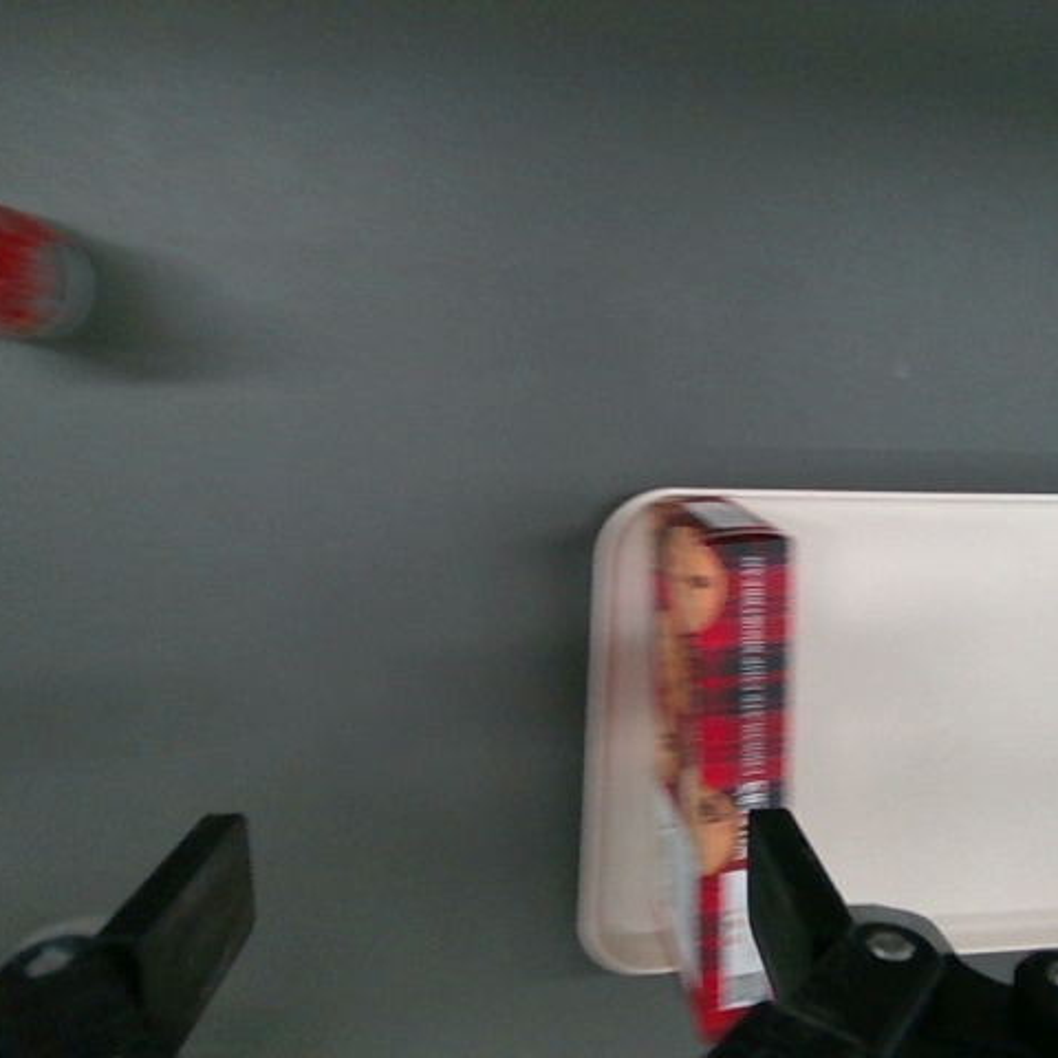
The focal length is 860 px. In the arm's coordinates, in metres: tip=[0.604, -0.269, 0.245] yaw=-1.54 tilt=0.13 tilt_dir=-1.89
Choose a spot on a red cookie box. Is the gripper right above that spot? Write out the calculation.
Red cookie box: pixel (726, 728)
Spot straight below the gripper: (462, 545)
Offset right in the picture ≈ 0.092 m
Offset up in the picture ≈ -0.048 m
Picture right, in the arm's axes = (cos(yaw), sin(yaw)) = (cos(-1.54), sin(-1.54)) = (0.031, -1.000)
Picture up, in the arm's axes = (-sin(yaw), cos(yaw)) = (1.000, 0.031)
Move = offset right · picture right + offset up · picture up = 0.092 · (0.031, -1.000) + (-0.048) · (1.000, 0.031) = (-0.045, -0.093) m
Target = tip + move = (0.604, -0.269) + (-0.045, -0.093) = (0.559, -0.362) m
Length of the move = √((-0.045)² + (-0.093)²) = 0.103 m
Lined up (within 0.02 m)? 0.103 ≥ 0.02, so no
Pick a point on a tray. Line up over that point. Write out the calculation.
Tray: pixel (1010, 706)
Spot straight below the gripper: (462, 545)
Offset right in the picture ≈ 0.288 m
Offset up in the picture ≈ -0.099 m
Picture right, in the arm's axes = (cos(yaw), sin(yaw)) = (cos(-1.54), sin(-1.54)) = (0.031, -1.000)
Picture up, in the arm's axes = (-sin(yaw), cos(yaw)) = (1.000, 0.031)
Move = offset right · picture right + offset up · picture up = 0.288 · (0.031, -1.000) + (-0.099) · (1.000, 0.031) = (-0.090, -0.291) m
Target = tip + move = (0.604, -0.269) + (-0.090, -0.291) = (0.514, -0.560) m
Length of the move = √((-0.090)² + (-0.291)²) = 0.305 m
Lined up already (within 0.02 m)? 0.305 ≥ 0.02, so no
